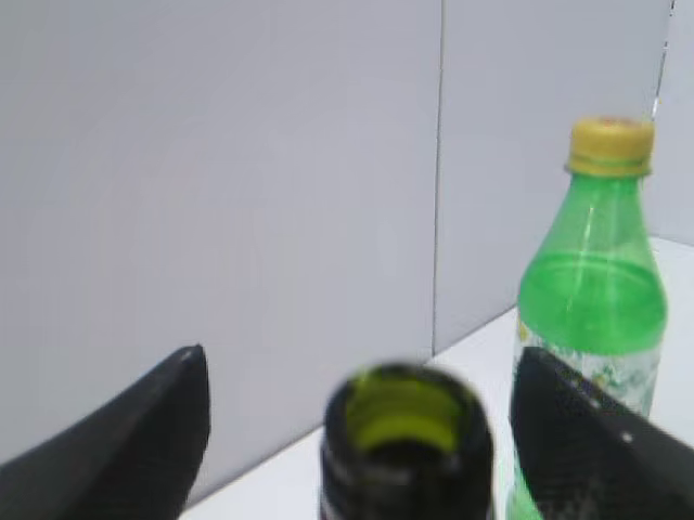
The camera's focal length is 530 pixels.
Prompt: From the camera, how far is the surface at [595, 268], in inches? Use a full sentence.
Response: The camera sees the surface at [595, 268] at a depth of 8.7 in.

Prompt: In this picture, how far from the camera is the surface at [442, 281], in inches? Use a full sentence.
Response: The distance from the camera to the surface at [442, 281] is 19.0 in.

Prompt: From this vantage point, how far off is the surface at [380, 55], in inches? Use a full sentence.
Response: From the lens, the surface at [380, 55] is about 14.7 in away.

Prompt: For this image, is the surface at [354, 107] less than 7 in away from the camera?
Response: No.

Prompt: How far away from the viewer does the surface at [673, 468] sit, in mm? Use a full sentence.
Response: The surface at [673, 468] sits 73 mm from the camera.

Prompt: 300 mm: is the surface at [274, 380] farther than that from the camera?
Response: Yes.

